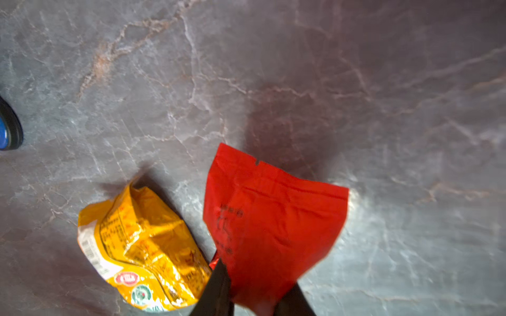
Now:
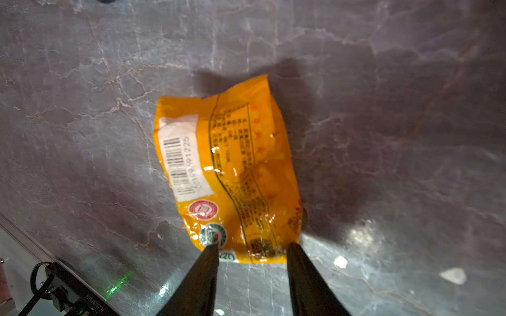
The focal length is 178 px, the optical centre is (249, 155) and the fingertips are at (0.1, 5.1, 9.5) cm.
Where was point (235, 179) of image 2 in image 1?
[125, 257]
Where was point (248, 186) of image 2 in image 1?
[138, 258]
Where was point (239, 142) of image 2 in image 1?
[117, 234]
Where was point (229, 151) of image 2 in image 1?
[113, 241]
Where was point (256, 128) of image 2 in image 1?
[125, 222]
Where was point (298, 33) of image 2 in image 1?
[137, 140]
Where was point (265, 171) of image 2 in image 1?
[150, 243]
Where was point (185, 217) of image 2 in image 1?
[118, 287]
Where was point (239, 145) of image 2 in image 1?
[118, 236]
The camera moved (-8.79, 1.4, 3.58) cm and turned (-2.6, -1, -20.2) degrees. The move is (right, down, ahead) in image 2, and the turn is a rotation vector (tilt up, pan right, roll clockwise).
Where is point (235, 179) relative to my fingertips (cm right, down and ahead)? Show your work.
Match in image 1: (125, 257)
Lens distortion: small
Corrected for the turn = (125, 257) rotated by (2.6, 1, 20.2) degrees = (107, 199)
Parallax in x = 107 - 235 = -128 px
Pixels from centre = 107 - 249 = -142 px
Depth = (focal length × move right - pixels from centre × move ahead) / parallax = (178 × (-8.79) - (-142) × 3.58) / (-128) = (-1564.62 - (-508.36)) / (-128) = -1056.26 / (-128) = 8.3 cm
Right of the camera = (x - centre x) × depth / focal length = (235 - 249) × 8.3 / 178 = -0.7 cm
Down from the camera = (y - centre y) × depth / focal length = (179 - 155) × 8.3 / 178 = 1.1 cm
Offset = (right, down, depth) - fingertips = (-0.7, 1.1, 8.3) - (0.1, 5.1, 9.5) = (-0.8, -4.0, -1.2) cm
Between the fingers? no
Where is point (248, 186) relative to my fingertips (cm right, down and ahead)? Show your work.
Match in image 1: (138, 258)
Lens distortion: small
Corrected for the turn = (138, 258) rotated by (2.6, 1, 20.2) degrees = (118, 204)
Parallax in x = 118 - 248 = -130 px
Pixels from centre = 118 - 249 = -131 px
Depth = (focal length × move right - pixels from centre × move ahead) / parallax = (178 × (-8.79) - (-131) × 3.58) / (-130) = (-1564.62 - (-468.98)) / (-130) = -1095.64 / (-130) = 8.4 cm
Right of the camera = (x - centre x) × depth / focal length = (248 - 249) × 8.4 / 178 = 0.0 cm
Down from the camera = (y - centre y) × depth / focal length = (186 - 155) × 8.4 / 178 = 1.5 cm
Offset = (right, down, depth) - fingertips = (0.0, 1.5, 8.4) - (0.1, 5.1, 9.5) = (-0.1, -3.6, -1.1) cm
Between the fingers? no
